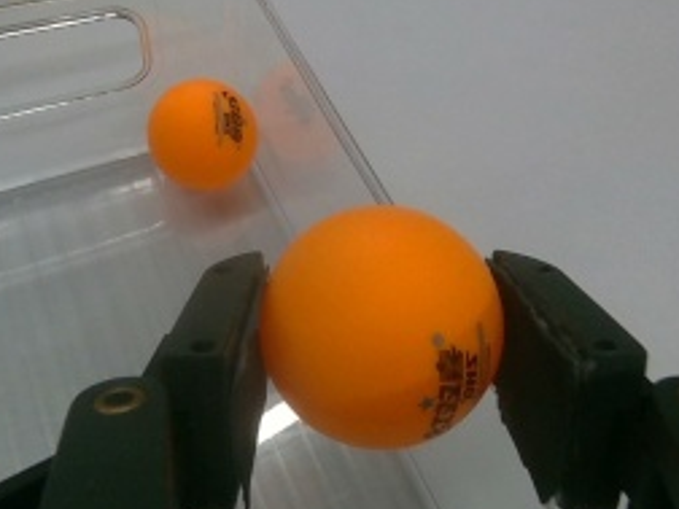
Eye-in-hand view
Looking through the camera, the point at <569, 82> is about 30.4 centimeters away.
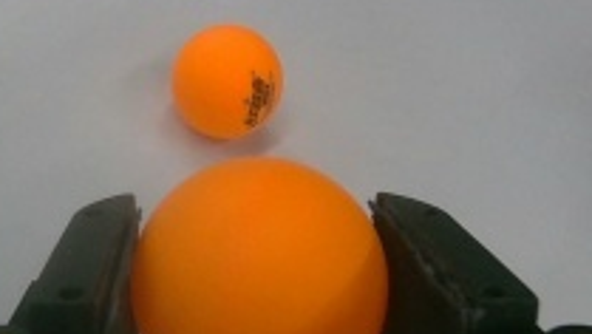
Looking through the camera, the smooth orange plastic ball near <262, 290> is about 7.1 centimeters away.
